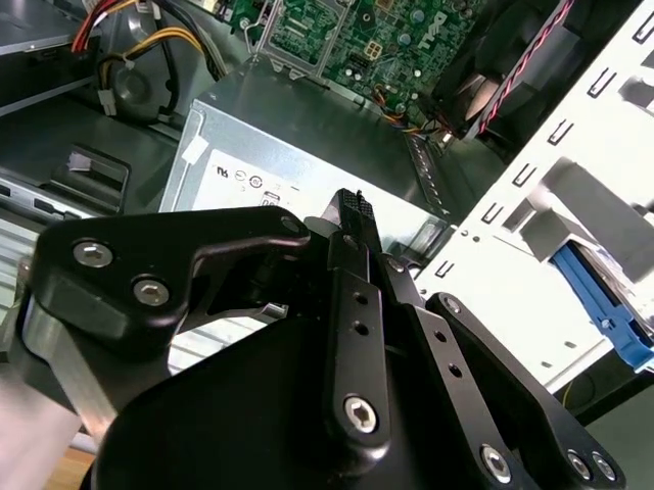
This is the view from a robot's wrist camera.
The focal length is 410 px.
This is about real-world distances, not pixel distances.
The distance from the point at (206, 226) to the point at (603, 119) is 0.357 metres.
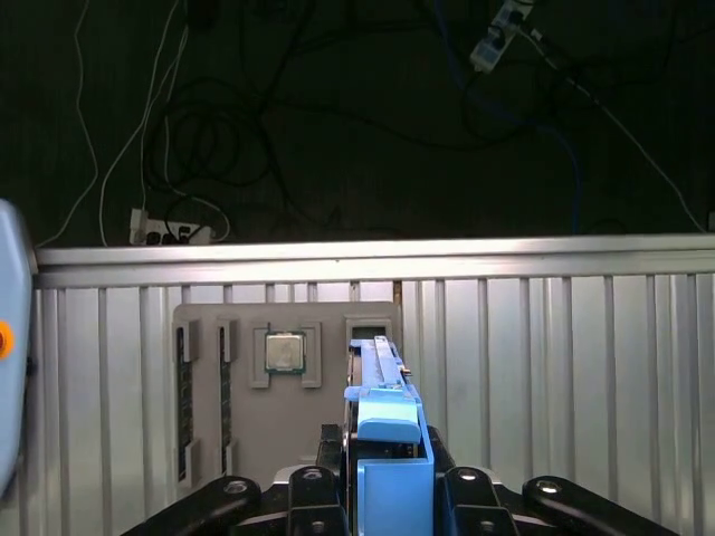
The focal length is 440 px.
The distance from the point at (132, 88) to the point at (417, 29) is 0.839 metres.
